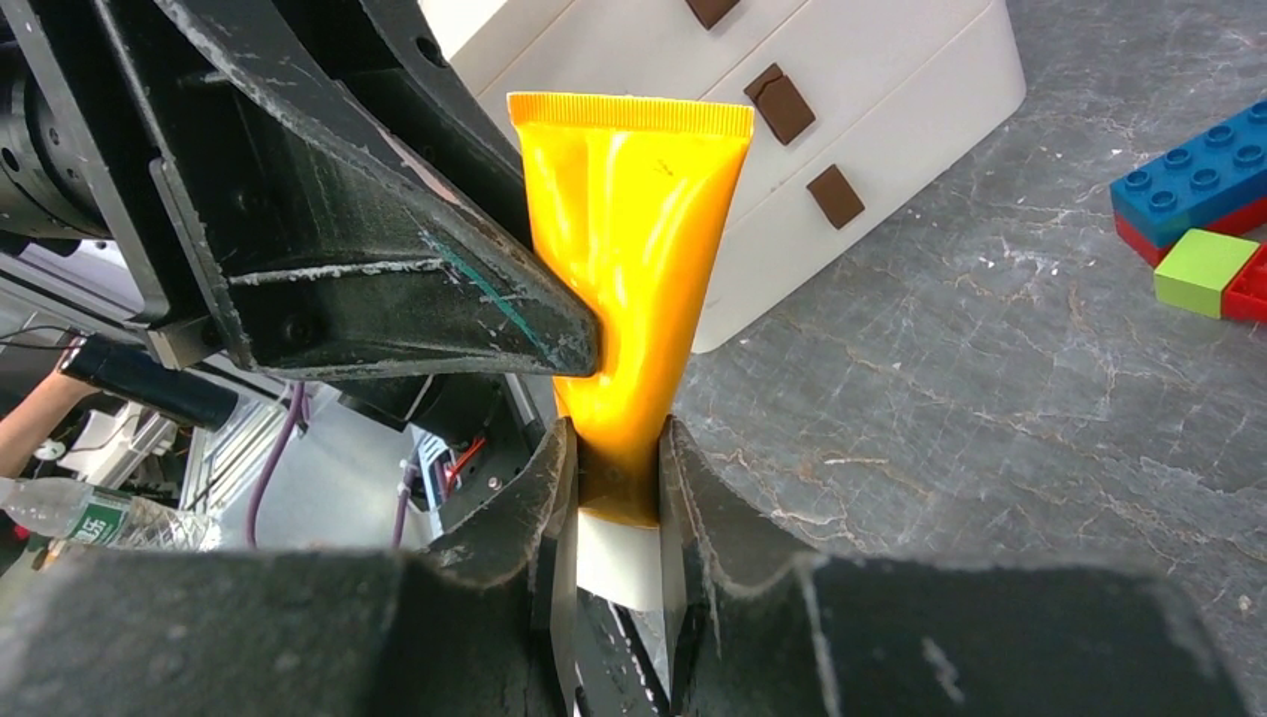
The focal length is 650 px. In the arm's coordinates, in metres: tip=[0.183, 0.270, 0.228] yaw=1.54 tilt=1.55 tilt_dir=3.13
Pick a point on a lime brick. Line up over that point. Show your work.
Lime brick: at (1207, 257)
Going straight down, the gripper lands at: (623, 433)
Offset right in the picture ≈ 0.163 m
Offset up in the picture ≈ 0.120 m
Picture right, in the arm's axes = (cos(yaw), sin(yaw)) = (cos(1.54), sin(1.54)) = (0.031, 1.000)
Picture up, in the arm's axes = (-sin(yaw), cos(yaw)) = (-1.000, 0.031)
Move = offset right × picture right + offset up × picture up = 0.163 × (0.031, 1.000) + 0.120 × (-1.000, 0.031) = (-0.115, 0.167) m
New position = tip + move = (0.183, 0.270) + (-0.115, 0.167) = (0.068, 0.437) m
Distance to move = √((-0.115)² + 0.167²) = 0.203 m
Already lined up (within 0.02 m)? 0.203 ≥ 0.02, so no
